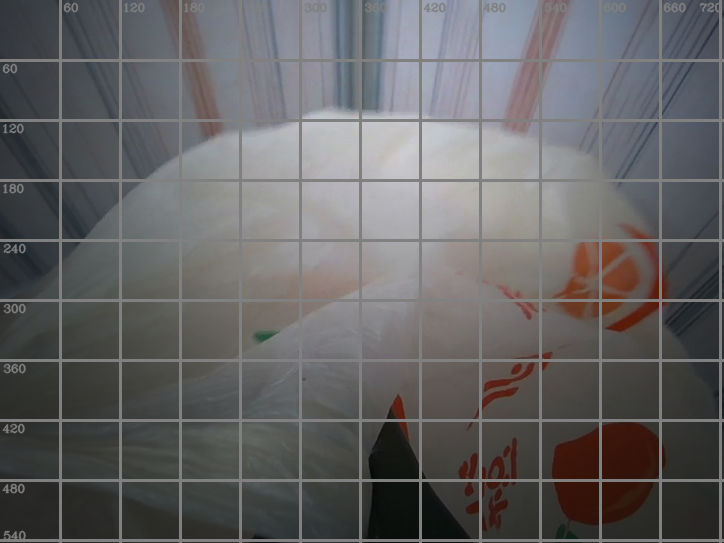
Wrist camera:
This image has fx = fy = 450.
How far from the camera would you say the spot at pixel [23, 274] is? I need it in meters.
The depth of the spot at pixel [23, 274] is 0.628 m.

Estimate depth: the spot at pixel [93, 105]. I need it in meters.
Seen from the camera, the spot at pixel [93, 105] lies at a depth of 0.542 m.

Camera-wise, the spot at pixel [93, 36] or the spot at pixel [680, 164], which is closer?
Of the spot at pixel [93, 36] and the spot at pixel [680, 164], nearest the camera position is the spot at pixel [680, 164].

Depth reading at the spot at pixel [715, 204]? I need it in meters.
The spot at pixel [715, 204] lies at roughly 0.393 m from the camera.

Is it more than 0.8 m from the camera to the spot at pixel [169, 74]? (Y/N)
N

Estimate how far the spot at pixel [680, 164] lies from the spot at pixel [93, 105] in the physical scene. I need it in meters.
Measured point to point, the spot at pixel [93, 105] and the spot at pixel [680, 164] are 0.643 m apart.

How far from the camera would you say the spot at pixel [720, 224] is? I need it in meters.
The spot at pixel [720, 224] is at a depth of 0.397 m.

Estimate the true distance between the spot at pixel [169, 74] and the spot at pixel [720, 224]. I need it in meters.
As the crow flies, the spot at pixel [169, 74] to the spot at pixel [720, 224] is 0.630 m.

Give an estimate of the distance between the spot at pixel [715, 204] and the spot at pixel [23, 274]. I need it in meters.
The vector from the spot at pixel [715, 204] to the spot at pixel [23, 274] has a length of 0.832 m.

